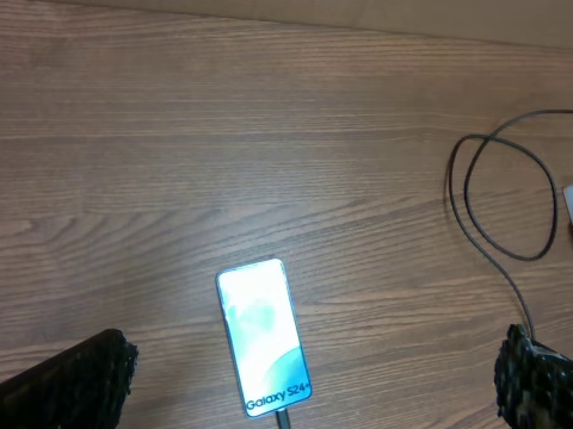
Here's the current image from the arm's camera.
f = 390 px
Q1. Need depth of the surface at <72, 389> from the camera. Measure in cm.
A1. 8.0 centimeters

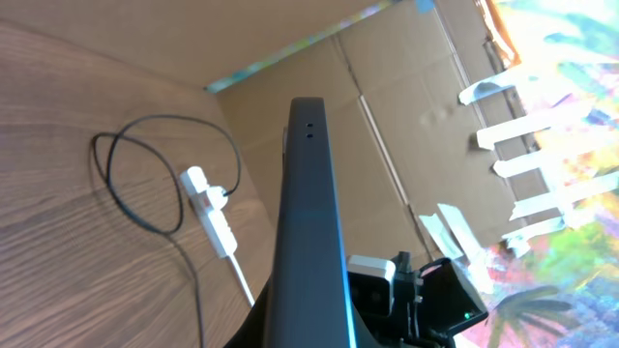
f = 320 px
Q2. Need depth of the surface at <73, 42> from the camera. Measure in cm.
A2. 52.8 centimeters

